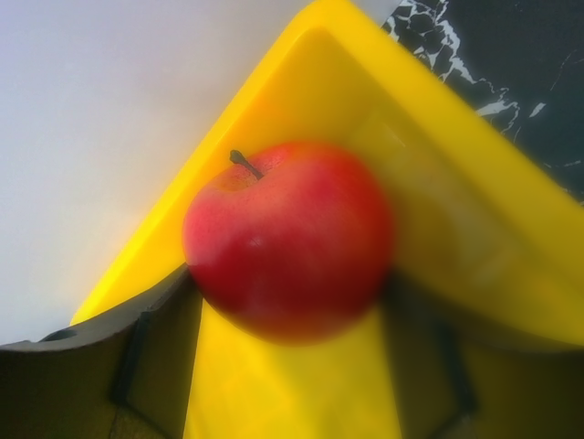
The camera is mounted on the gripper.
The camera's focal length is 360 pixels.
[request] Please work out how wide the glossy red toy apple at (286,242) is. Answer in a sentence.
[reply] I'd estimate 7.2 centimetres.
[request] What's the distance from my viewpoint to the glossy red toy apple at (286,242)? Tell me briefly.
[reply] Looks like 10.5 centimetres.
